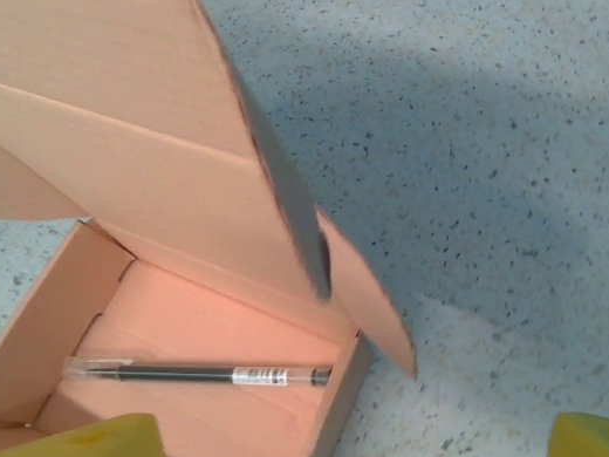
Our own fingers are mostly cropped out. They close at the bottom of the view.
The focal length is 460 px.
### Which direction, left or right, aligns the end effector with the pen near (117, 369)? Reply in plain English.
Relative to my fingers, the pen near (117, 369) is on my left.

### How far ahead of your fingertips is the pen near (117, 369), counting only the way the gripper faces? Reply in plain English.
Only counting the approach direction, the pen near (117, 369) is forward of the fingertip plane by 11.5 cm.

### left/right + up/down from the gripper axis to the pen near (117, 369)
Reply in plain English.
Aligning the claw with the pen near (117, 369) in the tool frame takes 11.8 cm left and 7.7 cm down.

